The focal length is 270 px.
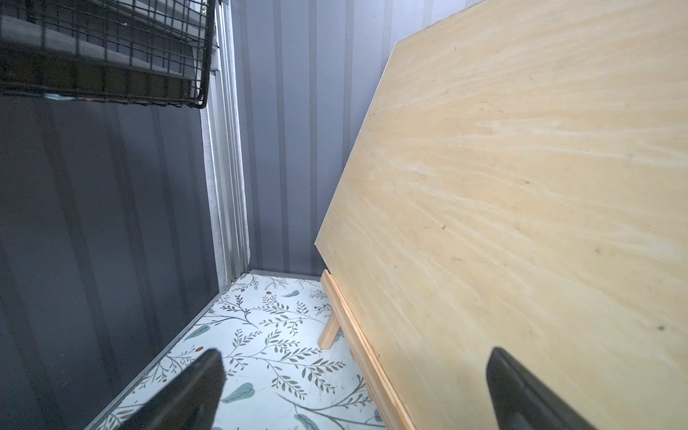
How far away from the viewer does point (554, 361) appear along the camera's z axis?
115mm

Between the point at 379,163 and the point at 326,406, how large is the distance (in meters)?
0.243

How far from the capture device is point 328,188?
0.474 metres

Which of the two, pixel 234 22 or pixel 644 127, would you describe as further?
pixel 234 22

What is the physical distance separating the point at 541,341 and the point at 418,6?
415 mm

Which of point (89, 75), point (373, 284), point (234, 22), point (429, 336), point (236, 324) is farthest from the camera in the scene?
point (234, 22)

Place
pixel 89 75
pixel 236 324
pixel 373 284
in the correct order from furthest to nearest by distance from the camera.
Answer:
1. pixel 236 324
2. pixel 373 284
3. pixel 89 75

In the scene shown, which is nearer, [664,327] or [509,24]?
[664,327]

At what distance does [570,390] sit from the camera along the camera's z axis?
10.8 cm

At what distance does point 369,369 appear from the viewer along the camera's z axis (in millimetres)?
209

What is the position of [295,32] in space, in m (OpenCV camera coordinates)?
(-0.073, -0.262, 0.410)

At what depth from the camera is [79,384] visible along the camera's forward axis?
0.297 metres

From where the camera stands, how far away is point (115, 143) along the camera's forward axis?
0.310 m

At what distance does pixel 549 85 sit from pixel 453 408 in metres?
0.180

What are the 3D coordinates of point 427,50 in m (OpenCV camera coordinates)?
(0.090, -0.165, 0.282)

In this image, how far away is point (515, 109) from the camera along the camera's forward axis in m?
0.166

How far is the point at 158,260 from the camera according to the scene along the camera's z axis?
0.382 m

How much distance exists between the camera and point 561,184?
0.131 m

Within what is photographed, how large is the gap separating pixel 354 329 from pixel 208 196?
356 millimetres

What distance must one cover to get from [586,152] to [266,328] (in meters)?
0.374

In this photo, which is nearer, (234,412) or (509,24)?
(509,24)

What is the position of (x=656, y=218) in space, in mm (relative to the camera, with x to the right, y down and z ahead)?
(120, 1, 99)

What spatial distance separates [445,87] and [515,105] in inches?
3.24
